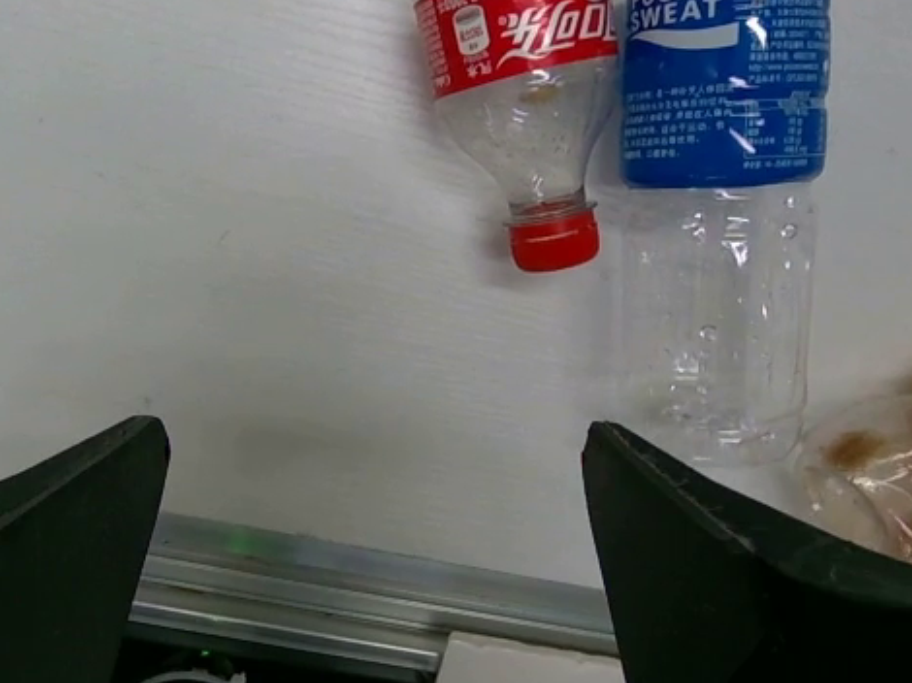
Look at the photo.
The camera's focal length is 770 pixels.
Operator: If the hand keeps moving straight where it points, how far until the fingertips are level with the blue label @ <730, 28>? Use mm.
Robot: 130 mm
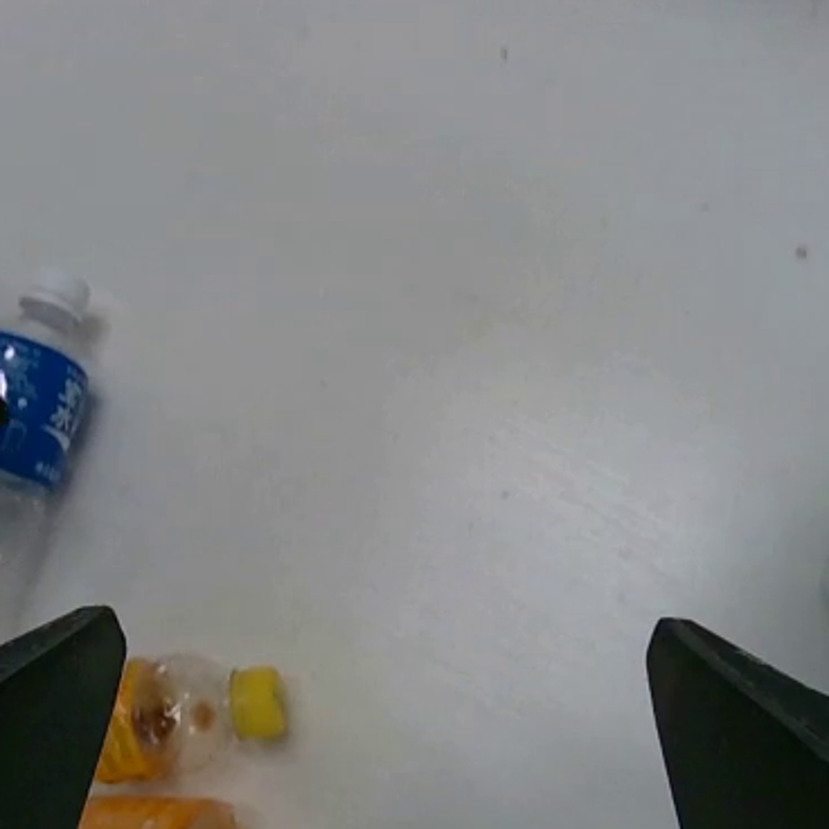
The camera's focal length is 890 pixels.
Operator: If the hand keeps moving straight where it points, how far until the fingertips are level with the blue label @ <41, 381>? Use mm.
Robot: 264 mm
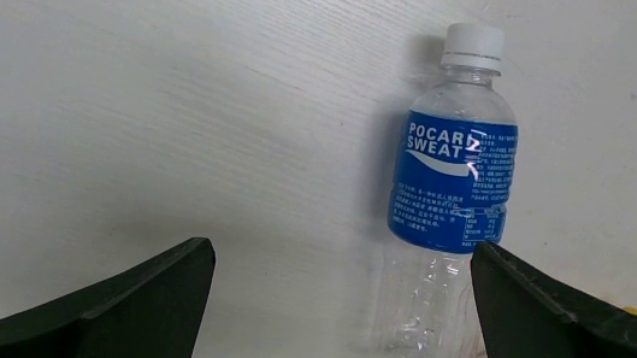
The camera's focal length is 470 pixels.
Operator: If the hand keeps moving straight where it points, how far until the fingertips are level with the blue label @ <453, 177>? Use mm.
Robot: 72 mm
